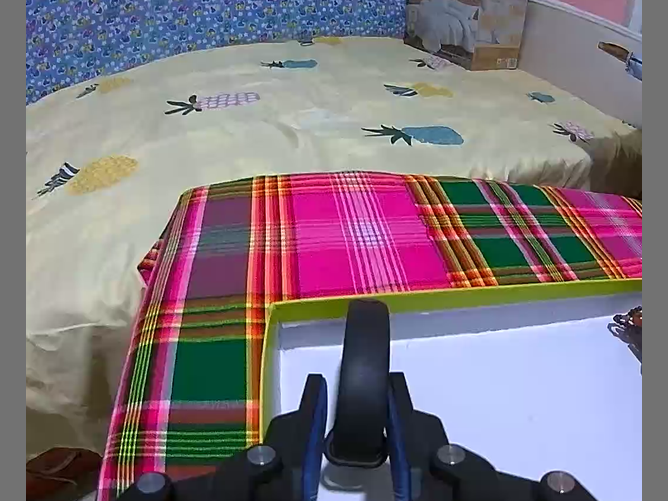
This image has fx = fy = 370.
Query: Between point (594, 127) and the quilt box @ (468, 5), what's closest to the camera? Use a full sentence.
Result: In the comparison between point (594, 127) and the quilt box @ (468, 5), the closer to the camera is point (594, 127).
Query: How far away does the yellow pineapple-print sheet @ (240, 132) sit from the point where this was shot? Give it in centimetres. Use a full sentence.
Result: Seen from the camera, the yellow pineapple-print sheet @ (240, 132) lies at a depth of 56.1 cm.
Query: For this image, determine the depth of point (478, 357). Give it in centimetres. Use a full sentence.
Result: The estimated depth of point (478, 357) from the camera is 17.5 cm.
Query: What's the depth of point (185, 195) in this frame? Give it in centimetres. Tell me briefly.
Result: The camera is separated from point (185, 195) by 28.7 cm.
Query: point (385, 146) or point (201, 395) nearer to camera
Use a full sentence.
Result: Of the two, point (385, 146) and point (201, 395), the one nearest the camera is point (201, 395).
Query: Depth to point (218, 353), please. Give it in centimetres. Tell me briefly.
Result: The range from the camera to point (218, 353) is 17.1 cm.
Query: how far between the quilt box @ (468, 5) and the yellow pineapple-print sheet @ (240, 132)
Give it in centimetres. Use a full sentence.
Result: Measured in 3D, the distance from the quilt box @ (468, 5) to the yellow pineapple-print sheet @ (240, 132) is 102.0 cm.
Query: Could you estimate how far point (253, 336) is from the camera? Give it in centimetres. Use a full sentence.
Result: In this image, the depth of point (253, 336) is roughly 18.1 cm.
